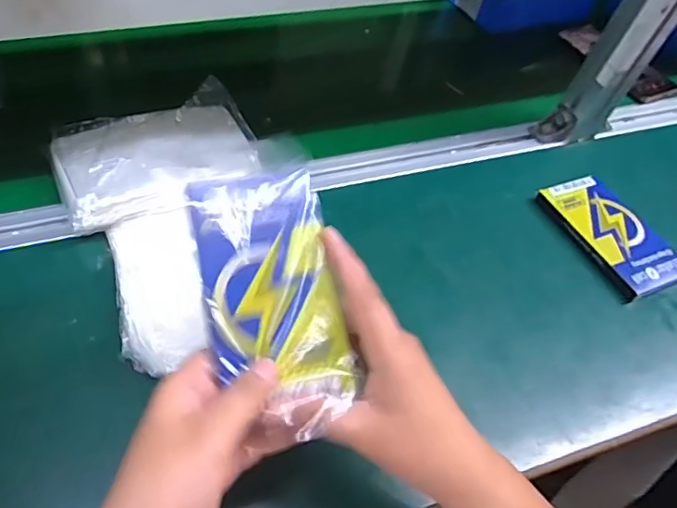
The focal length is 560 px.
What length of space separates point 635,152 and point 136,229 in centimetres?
59.2

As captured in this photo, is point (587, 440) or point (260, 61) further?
point (260, 61)

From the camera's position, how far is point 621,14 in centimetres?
58.5

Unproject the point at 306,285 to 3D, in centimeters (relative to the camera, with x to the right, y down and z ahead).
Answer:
(-2.0, 1.8, 33.1)

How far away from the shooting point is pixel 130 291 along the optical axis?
444 millimetres

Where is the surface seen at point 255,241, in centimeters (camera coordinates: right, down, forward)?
(-4.9, -0.7, 32.4)

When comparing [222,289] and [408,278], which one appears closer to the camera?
[222,289]

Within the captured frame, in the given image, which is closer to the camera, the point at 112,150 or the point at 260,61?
the point at 112,150

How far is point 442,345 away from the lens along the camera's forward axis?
501mm

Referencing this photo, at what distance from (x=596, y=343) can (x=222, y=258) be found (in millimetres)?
365

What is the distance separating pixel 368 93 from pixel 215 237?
0.824 meters

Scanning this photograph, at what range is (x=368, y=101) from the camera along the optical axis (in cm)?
108.7

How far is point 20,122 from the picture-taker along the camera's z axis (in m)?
0.778

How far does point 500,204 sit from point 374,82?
0.530 m

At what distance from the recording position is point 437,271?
1.774 feet

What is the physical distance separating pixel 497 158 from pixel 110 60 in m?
0.681

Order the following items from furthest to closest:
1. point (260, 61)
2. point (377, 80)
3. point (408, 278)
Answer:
point (377, 80)
point (260, 61)
point (408, 278)

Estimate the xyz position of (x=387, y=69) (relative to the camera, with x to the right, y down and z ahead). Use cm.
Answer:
(8.5, -33.5, 101.8)

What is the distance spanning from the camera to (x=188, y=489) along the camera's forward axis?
0.259 m

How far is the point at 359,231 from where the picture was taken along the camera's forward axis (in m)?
0.558

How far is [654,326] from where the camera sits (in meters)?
0.548

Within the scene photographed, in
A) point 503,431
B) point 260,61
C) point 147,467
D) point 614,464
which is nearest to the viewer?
point 147,467

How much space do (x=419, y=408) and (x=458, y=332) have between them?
0.667ft
